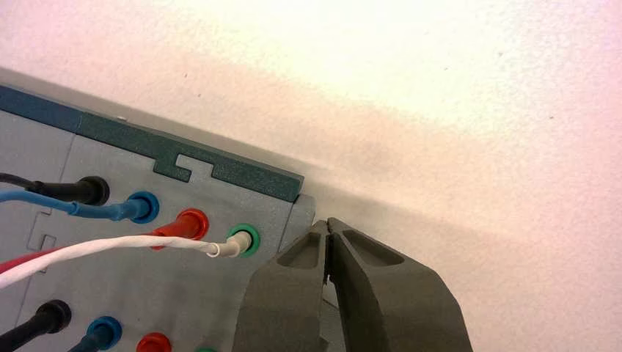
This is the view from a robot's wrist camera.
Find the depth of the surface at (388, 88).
216 millimeters

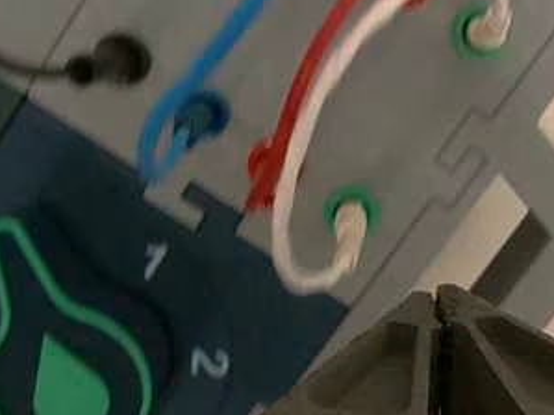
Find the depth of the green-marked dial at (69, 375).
216 millimeters

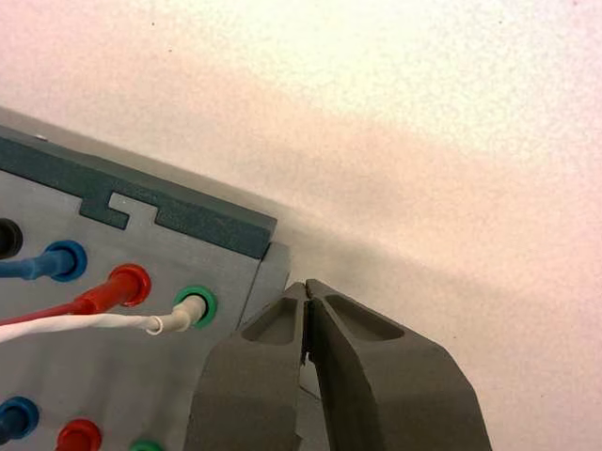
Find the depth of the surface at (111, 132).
210 millimeters

